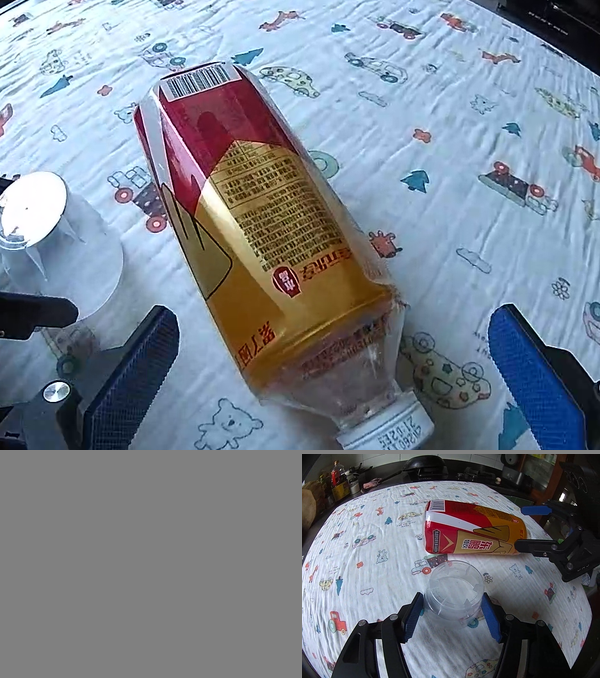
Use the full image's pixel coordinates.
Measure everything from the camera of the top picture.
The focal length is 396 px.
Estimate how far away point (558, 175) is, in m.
0.260
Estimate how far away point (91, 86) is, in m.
0.261
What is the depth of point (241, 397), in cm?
14.8
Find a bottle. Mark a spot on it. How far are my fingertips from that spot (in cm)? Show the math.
Where the fingertips would meet: pixel (333, 308), depth ~ 12.9 cm
Bottle: pixel (267, 244), depth ~ 12.2 cm
Ahead = object depth - fingertip depth = 12.2 - 12.9 = -0.7 cm
Right of the fingertips ~ -2.0 cm
Down from the fingertips ~ -2.3 cm
Total distance = sqrt(ahead**2 + right**2 + down**2) = sqrt((-0.7)**2 + (-2.0)**2 + (-2.3)**2) = 3.1 cm
